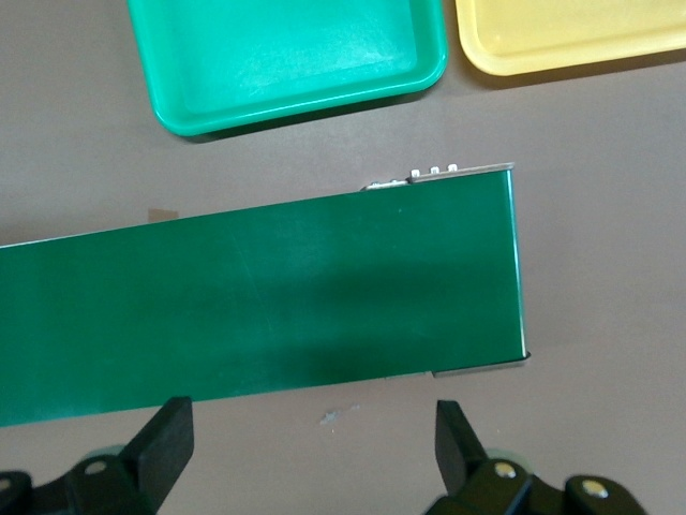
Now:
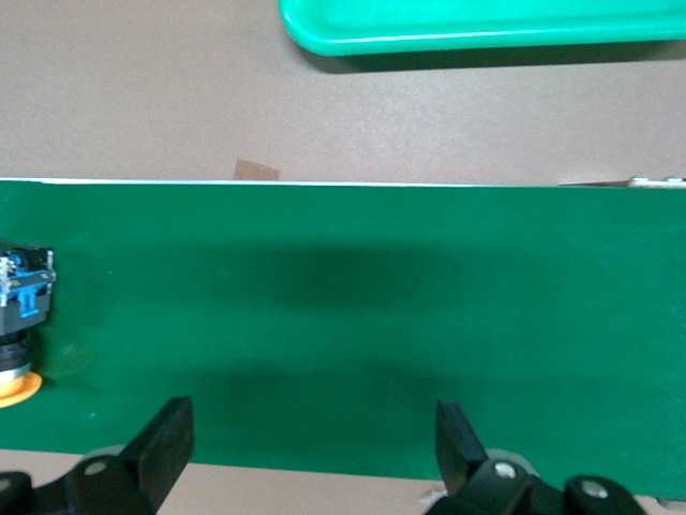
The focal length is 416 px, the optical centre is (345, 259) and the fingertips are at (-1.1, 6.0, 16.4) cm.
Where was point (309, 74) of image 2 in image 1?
[185, 146]
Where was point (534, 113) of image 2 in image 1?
[333, 147]
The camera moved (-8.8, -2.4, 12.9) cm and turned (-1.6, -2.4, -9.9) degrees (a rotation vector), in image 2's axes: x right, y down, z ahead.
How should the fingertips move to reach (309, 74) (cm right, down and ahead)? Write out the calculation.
In image 1: (185, 146)
Lens distortion: small
With the camera's turn undone = (185, 146) rotated by (1.6, 2.4, 9.9) degrees = (226, 111)
Shift in x = 226 − 309 = -83 px
Pixels from centre = 226 − 345 = -119 px
Depth = (focal length × move right − pixels from centre × move ahead) ÷ shift = (416 × (-8.8) − (-119) × 12.9) ÷ (-83) = (-3660.8 − (-1535.1)) ÷ (-83) = -2125.7 ÷ (-83) = 25.6 cm
Right of the camera = (x − centre x) × depth ÷ focal length = (309 − 345) × 25.6 ÷ 416 = -2.2 cm
Down from the camera = (y − centre y) × depth ÷ focal length = (74 − 259) × 25.6 ÷ 416 = -11.4 cm
Offset = (right, down, depth) − fingertips = (-2.2, -11.4, 25.6) − (-1.1, 6.0, 16.4) = (-1.1, -17.4, 9.2) cm
Between the fingers? no
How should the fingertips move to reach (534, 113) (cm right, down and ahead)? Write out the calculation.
In image 1: (333, 147)
Lens distortion: small
With the camera's turn undone = (333, 147) rotated by (1.6, 2.4, 9.9) degrees = (371, 136)
Shift in x = 371 − 534 = -163 px
Pixels from centre = 371 − 345 = 26 px
Depth = (focal length × move right − pixels from centre × move ahead) ÷ shift = (416 × (-8.8) − 26 × 12.9) ÷ (-163) = (-3660.8 − 335.4) ÷ (-163) = -3996.2 ÷ (-163) = 24.5 cm
Right of the camera = (x − centre x) × depth ÷ focal length = (534 − 345) × 24.5 ÷ 416 = 11.1 cm
Down from the camera = (y − centre y) × depth ÷ focal length = (113 − 259) × 24.5 ÷ 416 = -8.6 cm
Offset = (right, down, depth) − fingertips = (11.1, -8.6, 24.5) − (-1.1, 6.0, 16.4) = (12.2, -14.6, 8.1) cm
Between the fingers? no
